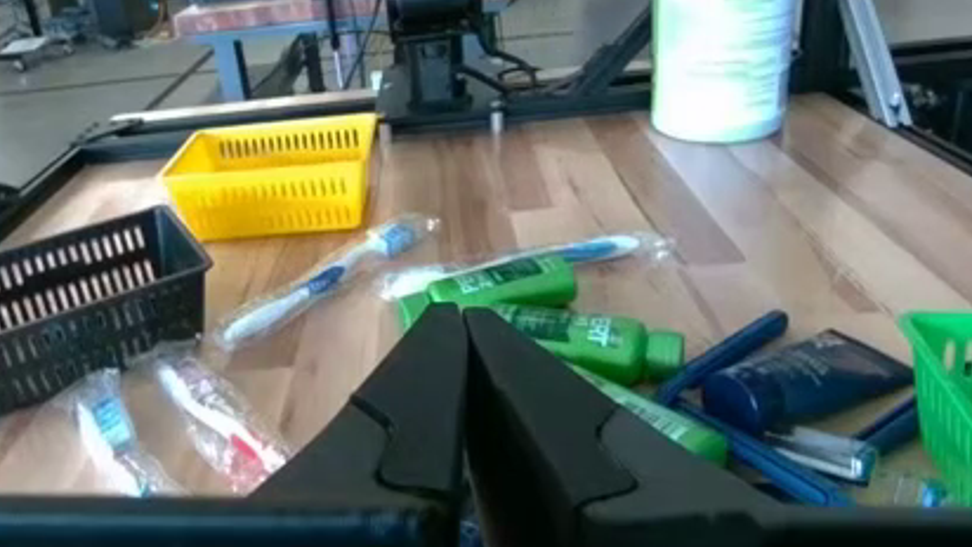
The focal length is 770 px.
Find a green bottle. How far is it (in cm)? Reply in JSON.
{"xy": [534, 281], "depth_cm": 41.6}
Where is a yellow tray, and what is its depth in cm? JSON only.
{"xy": [267, 178], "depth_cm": 56.1}
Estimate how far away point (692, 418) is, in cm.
31.8
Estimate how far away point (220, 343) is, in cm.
44.5
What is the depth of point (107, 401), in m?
0.386
